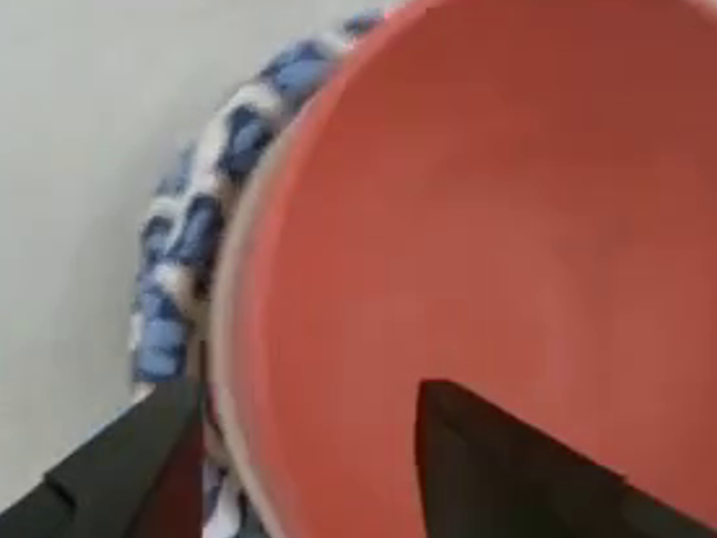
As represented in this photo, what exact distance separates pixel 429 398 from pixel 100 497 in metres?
0.045

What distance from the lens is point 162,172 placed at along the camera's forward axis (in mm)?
284

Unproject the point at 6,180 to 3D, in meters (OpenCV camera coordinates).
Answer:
(-0.119, -0.030, 0.270)

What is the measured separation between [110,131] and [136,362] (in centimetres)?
9.6

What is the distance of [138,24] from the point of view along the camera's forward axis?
28.5cm

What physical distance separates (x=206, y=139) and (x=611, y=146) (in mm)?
110

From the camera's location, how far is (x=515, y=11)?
0.200m

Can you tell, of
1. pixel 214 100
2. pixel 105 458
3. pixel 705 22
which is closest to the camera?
pixel 105 458

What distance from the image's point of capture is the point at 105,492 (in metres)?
0.069

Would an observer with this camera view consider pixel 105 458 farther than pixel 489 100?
No

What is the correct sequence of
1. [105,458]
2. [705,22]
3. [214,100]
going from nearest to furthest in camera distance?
[105,458], [705,22], [214,100]

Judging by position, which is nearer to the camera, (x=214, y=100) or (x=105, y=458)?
(x=105, y=458)

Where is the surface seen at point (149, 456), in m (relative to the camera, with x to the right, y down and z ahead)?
(-0.020, 0.018, 0.077)

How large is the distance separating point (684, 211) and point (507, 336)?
58mm

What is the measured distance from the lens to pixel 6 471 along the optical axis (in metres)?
0.264

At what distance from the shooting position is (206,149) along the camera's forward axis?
225 millimetres

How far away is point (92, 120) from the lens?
10.98 inches

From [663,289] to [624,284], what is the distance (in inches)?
0.40

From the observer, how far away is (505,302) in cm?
25.5

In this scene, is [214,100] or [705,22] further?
[214,100]

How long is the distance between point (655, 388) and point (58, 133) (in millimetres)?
202

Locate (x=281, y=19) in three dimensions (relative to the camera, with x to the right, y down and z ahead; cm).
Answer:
(-2.8, -8.9, 29.9)

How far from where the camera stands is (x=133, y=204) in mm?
281
